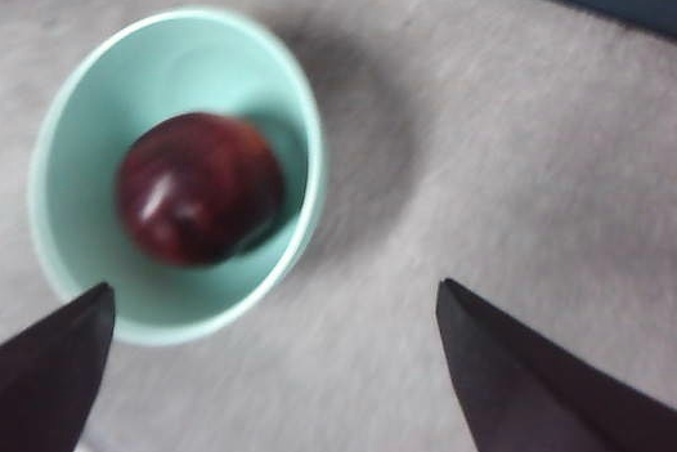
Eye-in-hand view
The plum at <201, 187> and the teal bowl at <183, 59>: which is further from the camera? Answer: The teal bowl
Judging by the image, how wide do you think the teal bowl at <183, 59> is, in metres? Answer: Approx. 0.122 m
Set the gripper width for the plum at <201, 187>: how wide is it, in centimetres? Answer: Approx. 6.2 cm
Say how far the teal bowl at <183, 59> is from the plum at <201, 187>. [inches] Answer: Approx. 2.8 in
